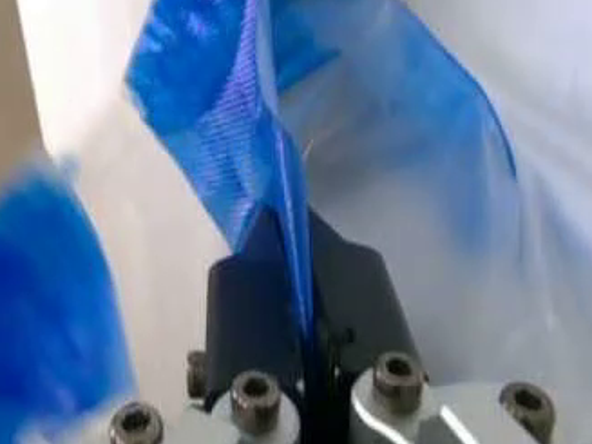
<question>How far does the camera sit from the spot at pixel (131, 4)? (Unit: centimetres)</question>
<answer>~50 cm</answer>
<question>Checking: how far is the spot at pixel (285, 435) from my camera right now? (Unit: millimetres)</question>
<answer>~87 mm</answer>
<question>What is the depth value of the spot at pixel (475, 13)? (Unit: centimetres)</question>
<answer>~23 cm</answer>
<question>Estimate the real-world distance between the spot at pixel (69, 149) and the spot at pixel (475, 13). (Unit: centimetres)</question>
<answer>~66 cm</answer>
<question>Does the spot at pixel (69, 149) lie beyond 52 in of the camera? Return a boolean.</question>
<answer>false</answer>
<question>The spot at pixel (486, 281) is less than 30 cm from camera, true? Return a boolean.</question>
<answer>true</answer>
